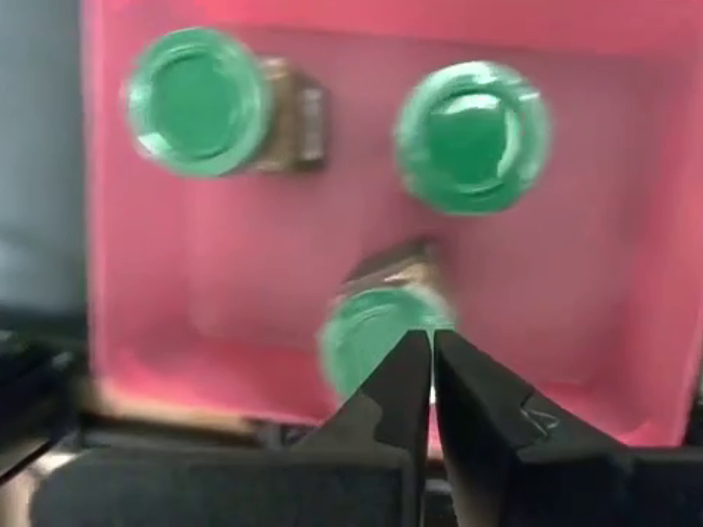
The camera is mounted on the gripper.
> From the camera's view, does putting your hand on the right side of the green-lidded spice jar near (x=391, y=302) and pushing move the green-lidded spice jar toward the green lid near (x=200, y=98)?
Yes.
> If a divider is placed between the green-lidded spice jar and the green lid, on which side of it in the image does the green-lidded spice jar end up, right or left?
Right.
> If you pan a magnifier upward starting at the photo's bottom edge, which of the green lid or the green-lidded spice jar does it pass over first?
The green-lidded spice jar.
